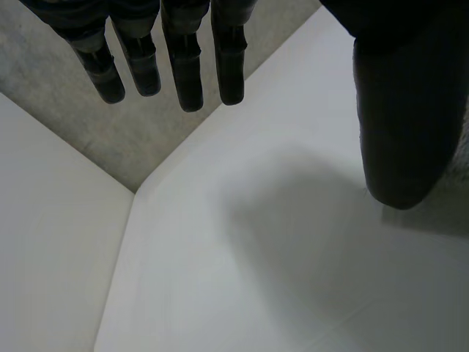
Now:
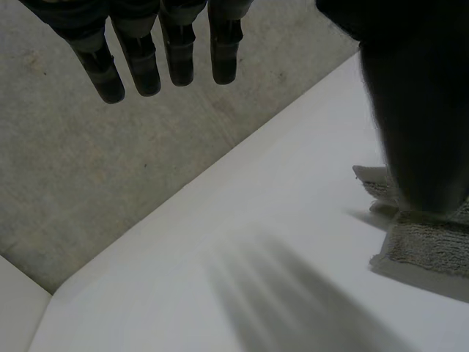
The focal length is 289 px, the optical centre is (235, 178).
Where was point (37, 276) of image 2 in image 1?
[117, 176]
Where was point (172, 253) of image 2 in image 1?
[269, 115]
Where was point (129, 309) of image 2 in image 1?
[228, 176]
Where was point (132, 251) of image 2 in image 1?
[213, 133]
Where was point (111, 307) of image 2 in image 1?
[204, 181]
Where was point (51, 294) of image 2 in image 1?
[134, 193]
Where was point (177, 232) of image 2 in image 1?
[269, 98]
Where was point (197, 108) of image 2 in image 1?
out of view
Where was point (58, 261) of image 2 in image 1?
[135, 159]
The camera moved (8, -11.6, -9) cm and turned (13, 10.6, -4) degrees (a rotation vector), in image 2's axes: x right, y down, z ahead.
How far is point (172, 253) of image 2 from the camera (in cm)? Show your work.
Match in image 1: (269, 115)
Lens distortion: small
With the camera's turn undone = (269, 115) rotated by (-13, -10.6, 4) degrees = (217, 182)
Shift in y = 182 − 253 = -71 px
Pixels from centre = 182 − 178 = 4 px
Depth = (focal length × move down − pixels from centre × move ahead) ÷ shift = (289 × (-11.6) − 4 × (-9)) ÷ (-71) = (-3352.4 − (-36)) ÷ (-71) = -3316.4 ÷ (-71) = 46.7 cm
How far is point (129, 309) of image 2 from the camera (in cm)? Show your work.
Match in image 1: (228, 176)
Lens distortion: small
With the camera's turn undone = (228, 176) rotated by (-13, -10.6, 4) degrees = (170, 241)
Shift in y = 241 − 309 = -68 px
Pixels from centre = 241 − 178 = 63 px
Depth = (focal length × move down − pixels from centre × move ahead) ÷ shift = (289 × (-11.6) − 63 × (-9)) ÷ (-68) = (-3352.4 − (-567)) ÷ (-68) = -2785.4 ÷ (-68) = 41.0 cm
